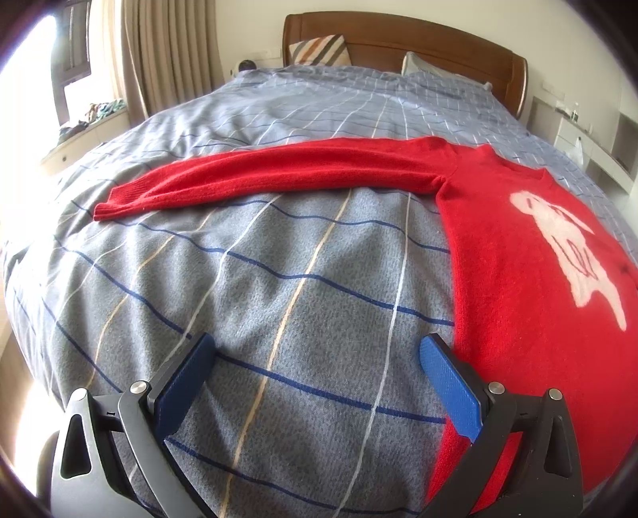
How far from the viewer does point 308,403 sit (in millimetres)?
87

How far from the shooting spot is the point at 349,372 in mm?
95

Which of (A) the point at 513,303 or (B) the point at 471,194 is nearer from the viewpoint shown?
(A) the point at 513,303

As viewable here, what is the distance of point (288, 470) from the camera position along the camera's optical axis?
0.237 feet

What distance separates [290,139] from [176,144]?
7.39 inches

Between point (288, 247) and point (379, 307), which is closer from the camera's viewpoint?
point (379, 307)

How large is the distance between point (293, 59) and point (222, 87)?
77.9 cm

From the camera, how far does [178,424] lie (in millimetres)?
62

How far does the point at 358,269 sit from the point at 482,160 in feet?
0.953

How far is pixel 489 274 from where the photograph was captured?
0.120 metres

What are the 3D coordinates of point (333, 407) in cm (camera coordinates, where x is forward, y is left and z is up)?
(8.6, -0.7, -5.7)

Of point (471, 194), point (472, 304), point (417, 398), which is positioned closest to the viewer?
point (417, 398)

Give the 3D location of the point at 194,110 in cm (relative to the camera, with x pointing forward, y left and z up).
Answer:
(46.2, 29.7, 37.8)

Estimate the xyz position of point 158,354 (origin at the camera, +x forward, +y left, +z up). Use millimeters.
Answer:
(91, 73, -41)

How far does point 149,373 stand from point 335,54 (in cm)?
183.7

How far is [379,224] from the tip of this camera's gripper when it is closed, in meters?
0.076

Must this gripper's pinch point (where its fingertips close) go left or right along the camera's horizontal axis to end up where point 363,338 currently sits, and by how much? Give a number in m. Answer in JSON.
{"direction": "right", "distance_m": 0.021}

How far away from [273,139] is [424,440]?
1.052 feet

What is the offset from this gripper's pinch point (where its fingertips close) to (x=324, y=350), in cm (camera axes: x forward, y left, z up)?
(-3.0, -0.4, -0.1)

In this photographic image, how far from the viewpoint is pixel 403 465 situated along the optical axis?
0.073 m

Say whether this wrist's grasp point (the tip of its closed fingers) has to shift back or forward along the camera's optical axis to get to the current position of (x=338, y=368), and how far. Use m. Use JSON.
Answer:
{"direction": "back", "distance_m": 0.035}

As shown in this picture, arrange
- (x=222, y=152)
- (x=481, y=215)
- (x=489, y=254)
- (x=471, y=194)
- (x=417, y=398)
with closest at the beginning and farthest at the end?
(x=417, y=398) < (x=489, y=254) < (x=481, y=215) < (x=471, y=194) < (x=222, y=152)

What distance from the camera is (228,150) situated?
24.6 centimetres

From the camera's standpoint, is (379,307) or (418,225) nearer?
(379,307)

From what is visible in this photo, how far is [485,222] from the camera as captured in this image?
0.508ft

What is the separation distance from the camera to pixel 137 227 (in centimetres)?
15.2

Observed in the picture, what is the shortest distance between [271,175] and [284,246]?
74 mm
